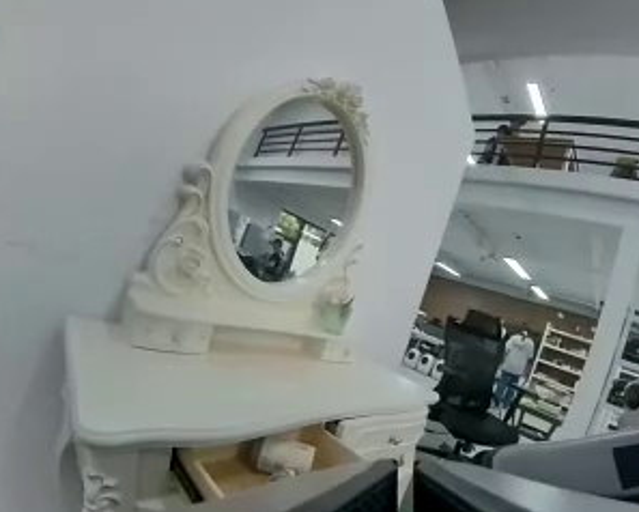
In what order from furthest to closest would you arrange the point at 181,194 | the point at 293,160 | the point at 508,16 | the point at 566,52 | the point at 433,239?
the point at 508,16
the point at 566,52
the point at 433,239
the point at 293,160
the point at 181,194

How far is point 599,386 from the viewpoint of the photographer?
1.794 m

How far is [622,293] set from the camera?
188.1 cm

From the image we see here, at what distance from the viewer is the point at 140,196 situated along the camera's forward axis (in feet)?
2.418

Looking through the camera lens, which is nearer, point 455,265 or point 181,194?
point 181,194

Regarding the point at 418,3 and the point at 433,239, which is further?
the point at 433,239

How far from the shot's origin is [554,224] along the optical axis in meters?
2.907

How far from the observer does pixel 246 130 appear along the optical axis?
0.818 metres

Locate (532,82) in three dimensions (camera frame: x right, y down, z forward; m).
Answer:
(3.015, -2.790, 4.006)

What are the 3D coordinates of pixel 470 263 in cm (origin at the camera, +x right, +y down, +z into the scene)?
(258.3, 8.8, 522.8)

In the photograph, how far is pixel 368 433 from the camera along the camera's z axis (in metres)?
0.695

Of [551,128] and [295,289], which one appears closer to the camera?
[295,289]

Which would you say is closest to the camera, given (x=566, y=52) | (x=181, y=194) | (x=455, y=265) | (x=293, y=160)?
(x=181, y=194)

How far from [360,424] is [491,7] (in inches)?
202.44

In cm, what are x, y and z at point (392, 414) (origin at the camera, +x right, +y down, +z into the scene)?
(17.0, 39.9, 74.4)

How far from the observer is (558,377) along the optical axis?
15.785 ft

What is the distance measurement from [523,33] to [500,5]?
0.536 m

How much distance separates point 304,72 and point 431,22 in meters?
0.717

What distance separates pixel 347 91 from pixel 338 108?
0.058 m

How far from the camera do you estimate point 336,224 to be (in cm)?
111.0

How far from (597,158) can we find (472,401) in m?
3.010

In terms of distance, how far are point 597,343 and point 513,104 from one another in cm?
433.8

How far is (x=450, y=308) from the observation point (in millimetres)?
5791
